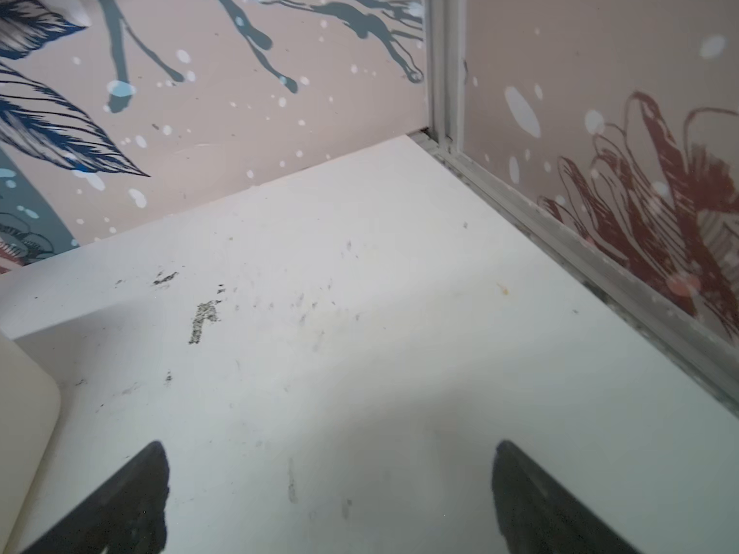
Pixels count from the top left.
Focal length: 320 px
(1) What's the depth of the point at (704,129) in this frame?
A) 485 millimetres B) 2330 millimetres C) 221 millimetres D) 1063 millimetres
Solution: C
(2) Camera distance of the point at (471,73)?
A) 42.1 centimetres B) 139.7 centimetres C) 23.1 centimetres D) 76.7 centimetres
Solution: A
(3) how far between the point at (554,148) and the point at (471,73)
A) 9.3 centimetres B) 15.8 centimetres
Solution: B
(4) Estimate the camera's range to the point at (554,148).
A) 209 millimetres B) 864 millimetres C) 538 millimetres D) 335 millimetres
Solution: D
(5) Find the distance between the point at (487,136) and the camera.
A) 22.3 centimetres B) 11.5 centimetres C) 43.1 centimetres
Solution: C
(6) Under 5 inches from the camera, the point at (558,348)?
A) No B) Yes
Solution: A
